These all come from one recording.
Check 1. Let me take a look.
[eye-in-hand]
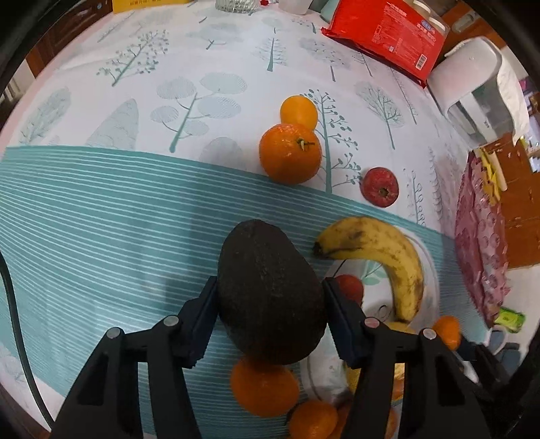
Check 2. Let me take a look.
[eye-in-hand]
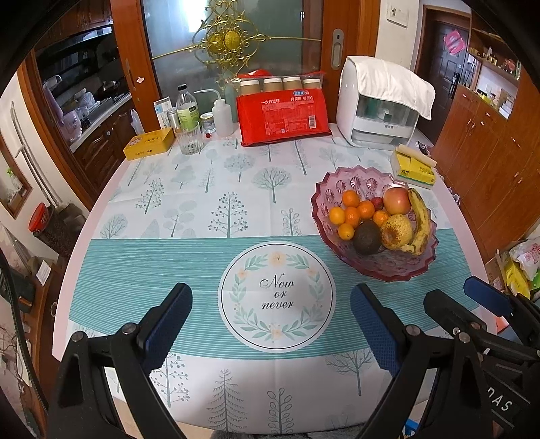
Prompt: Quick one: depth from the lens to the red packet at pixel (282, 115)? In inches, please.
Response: 21.3 inches

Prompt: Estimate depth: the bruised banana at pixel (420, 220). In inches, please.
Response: 12.8 inches

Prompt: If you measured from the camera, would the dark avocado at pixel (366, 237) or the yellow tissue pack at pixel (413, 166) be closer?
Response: the dark avocado

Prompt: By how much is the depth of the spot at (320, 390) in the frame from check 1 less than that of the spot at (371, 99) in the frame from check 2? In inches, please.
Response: 12.7 inches

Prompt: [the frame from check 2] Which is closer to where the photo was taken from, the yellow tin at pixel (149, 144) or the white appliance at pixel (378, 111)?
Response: the white appliance

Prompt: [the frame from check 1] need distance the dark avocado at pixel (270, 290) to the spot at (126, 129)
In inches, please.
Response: 6.5 inches

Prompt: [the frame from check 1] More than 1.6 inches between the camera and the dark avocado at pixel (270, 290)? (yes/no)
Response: yes

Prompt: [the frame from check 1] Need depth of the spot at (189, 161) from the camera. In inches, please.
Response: 5.4 inches

